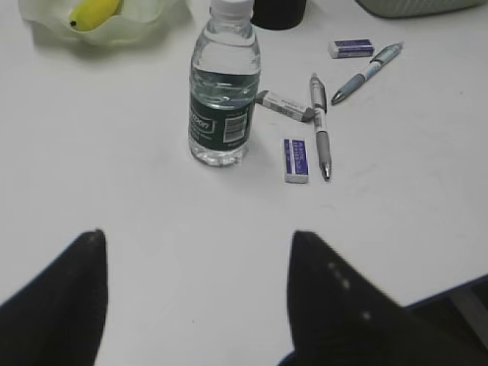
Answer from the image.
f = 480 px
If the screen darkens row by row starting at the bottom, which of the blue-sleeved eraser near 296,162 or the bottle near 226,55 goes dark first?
the blue-sleeved eraser

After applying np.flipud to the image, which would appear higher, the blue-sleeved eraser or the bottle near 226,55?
the blue-sleeved eraser

